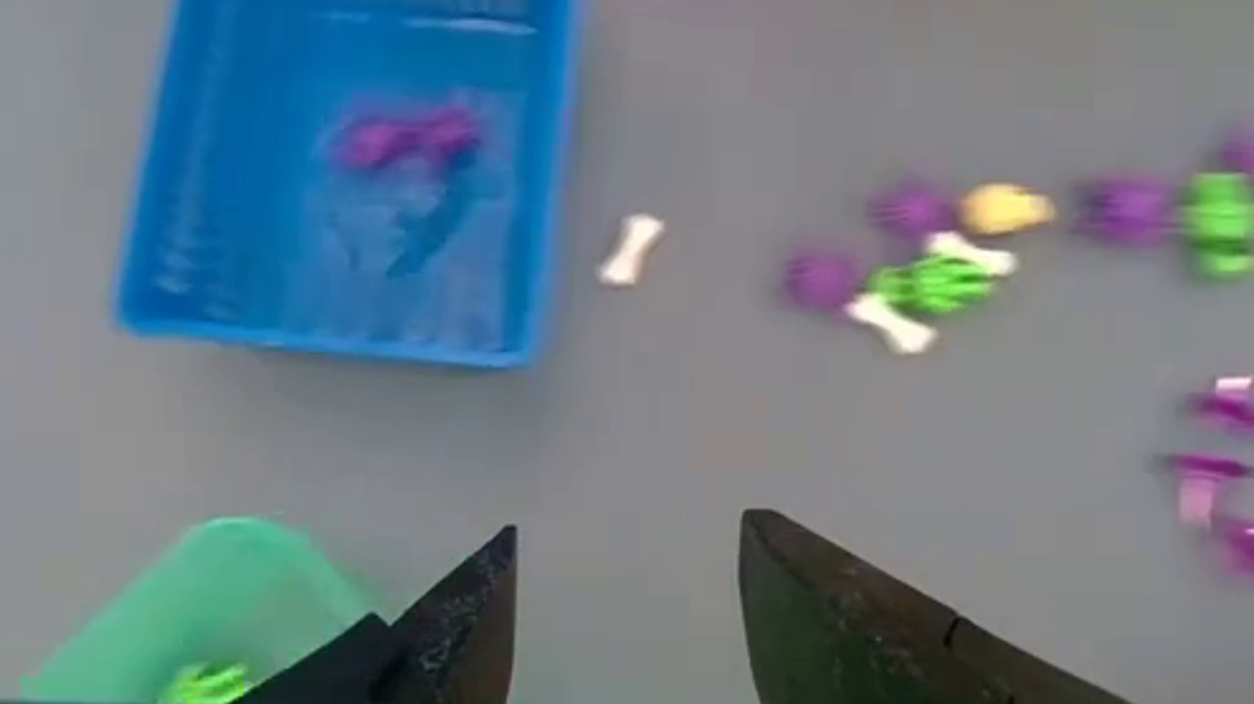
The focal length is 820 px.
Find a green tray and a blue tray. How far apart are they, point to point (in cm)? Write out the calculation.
Green tray: at (241, 601), depth ≈ 24.9 cm
Blue tray: at (310, 254), depth ≈ 27.1 cm
Difference across the image ≈ 11.1 cm
Depth difference = 27.1 - 24.9 = 2.2 cm
Straight-line distance = sqrt(difference across the image^2 + depth difference^2) = sqrt(11.1^2 + 2.2^2) = 11.3 cm
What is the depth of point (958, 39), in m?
0.286
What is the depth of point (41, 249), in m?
0.276
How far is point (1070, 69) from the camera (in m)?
0.283
